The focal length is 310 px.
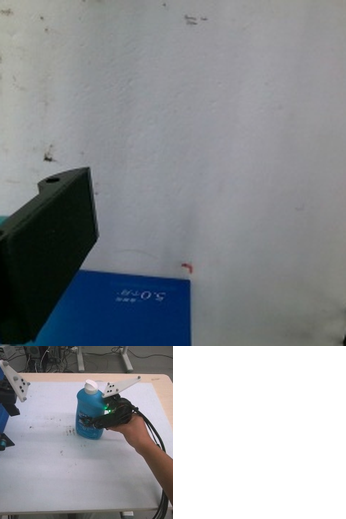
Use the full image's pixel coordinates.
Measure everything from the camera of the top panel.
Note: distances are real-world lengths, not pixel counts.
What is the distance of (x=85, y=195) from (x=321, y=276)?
0.750 ft

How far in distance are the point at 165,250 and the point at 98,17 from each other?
0.583ft

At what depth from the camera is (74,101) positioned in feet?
0.774

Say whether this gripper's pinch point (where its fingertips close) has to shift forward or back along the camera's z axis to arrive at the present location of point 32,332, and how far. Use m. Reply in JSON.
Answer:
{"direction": "back", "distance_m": 0.040}

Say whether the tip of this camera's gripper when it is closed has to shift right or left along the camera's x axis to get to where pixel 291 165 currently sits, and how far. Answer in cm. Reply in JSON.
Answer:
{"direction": "right", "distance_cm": 7.0}

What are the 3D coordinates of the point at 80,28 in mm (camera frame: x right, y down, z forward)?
(-64, -101, 227)

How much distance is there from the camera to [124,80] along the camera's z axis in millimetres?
232

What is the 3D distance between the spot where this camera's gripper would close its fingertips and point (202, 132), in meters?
0.130

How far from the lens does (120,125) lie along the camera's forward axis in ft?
0.779

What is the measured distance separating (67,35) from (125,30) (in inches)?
1.62

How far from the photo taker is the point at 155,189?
244 millimetres

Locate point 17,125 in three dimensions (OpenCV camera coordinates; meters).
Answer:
(-0.111, -0.034, 0.241)

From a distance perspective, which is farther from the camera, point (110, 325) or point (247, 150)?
point (247, 150)

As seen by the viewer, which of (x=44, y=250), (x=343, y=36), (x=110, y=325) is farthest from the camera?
(x=343, y=36)

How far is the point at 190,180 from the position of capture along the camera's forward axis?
24.2 cm

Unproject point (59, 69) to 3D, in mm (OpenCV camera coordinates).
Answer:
(-79, -73, 233)

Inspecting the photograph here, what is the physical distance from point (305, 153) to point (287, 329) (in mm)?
153

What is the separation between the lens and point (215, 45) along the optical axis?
0.737 ft

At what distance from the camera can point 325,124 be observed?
230 millimetres

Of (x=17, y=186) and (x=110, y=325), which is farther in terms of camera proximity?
(x=17, y=186)

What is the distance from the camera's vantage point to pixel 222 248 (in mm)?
250

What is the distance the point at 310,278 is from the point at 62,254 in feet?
0.754

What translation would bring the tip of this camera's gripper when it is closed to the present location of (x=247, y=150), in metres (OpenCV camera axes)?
(0.034, -0.025, 0.125)

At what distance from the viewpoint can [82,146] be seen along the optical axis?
0.791 ft

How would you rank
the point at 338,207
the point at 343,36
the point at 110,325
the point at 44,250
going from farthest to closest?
1. the point at 338,207
2. the point at 343,36
3. the point at 110,325
4. the point at 44,250

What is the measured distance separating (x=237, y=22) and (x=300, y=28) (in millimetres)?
47
